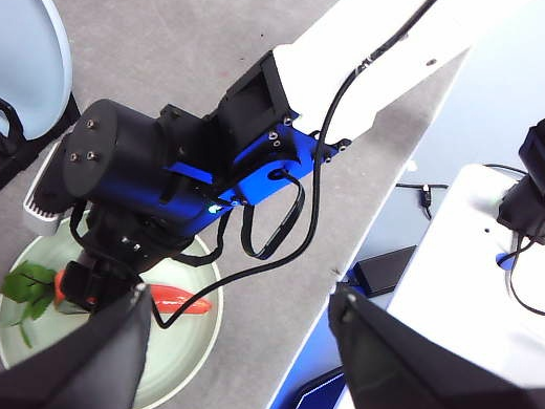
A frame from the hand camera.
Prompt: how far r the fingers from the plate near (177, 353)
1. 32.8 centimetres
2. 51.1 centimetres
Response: 1

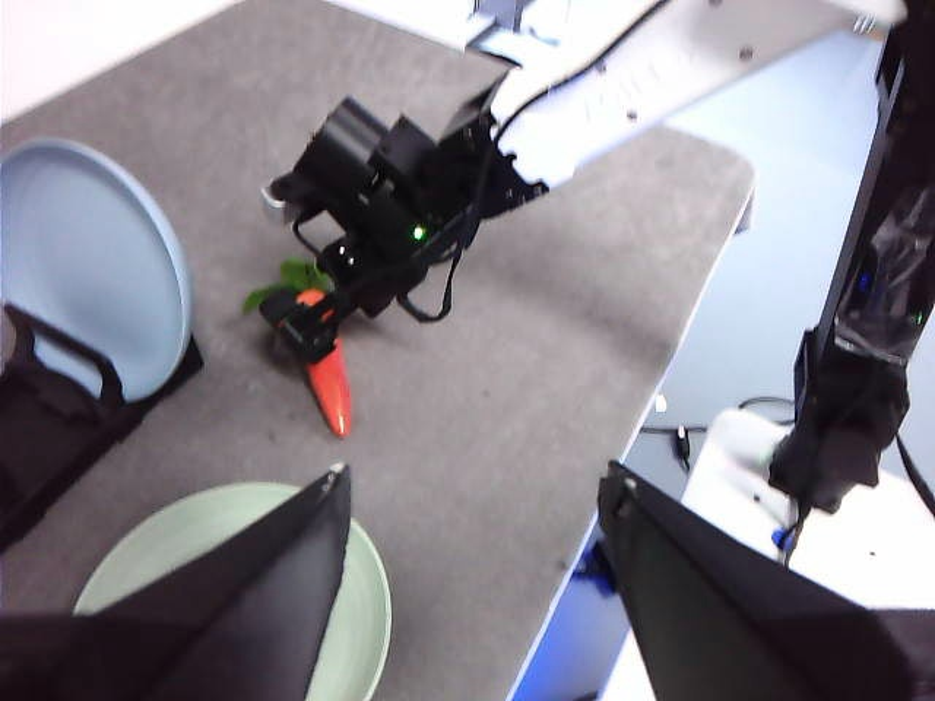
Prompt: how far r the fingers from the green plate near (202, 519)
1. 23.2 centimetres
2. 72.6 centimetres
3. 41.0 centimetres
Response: 3

